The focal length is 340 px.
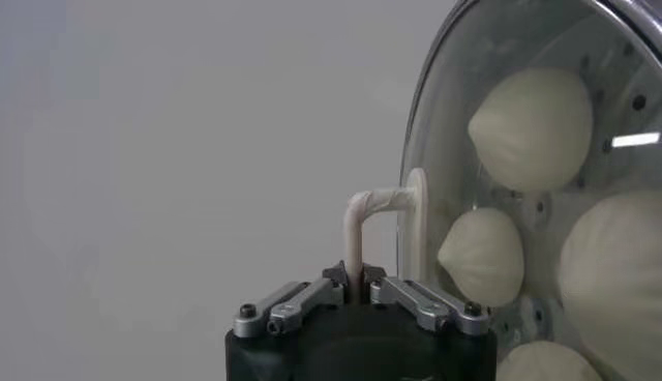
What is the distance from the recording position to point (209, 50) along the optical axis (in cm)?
49.7

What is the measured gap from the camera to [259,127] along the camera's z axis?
1.635ft

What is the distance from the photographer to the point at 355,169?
506mm

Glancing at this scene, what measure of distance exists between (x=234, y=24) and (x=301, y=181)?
25.4cm

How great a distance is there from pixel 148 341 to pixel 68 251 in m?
0.163

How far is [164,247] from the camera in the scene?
1.544 feet

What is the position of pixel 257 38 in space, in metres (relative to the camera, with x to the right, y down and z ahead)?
(-0.112, -0.227, 0.503)

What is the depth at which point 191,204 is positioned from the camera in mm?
480

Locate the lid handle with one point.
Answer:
(355, 233)

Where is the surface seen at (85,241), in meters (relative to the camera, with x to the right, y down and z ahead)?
(-0.339, 0.068, 0.461)

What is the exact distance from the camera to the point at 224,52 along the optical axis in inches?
19.63

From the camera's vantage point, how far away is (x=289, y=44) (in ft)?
1.658

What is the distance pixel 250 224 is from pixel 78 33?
1.208 ft

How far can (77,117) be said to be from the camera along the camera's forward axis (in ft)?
1.549

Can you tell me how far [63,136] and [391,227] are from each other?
1.587 ft
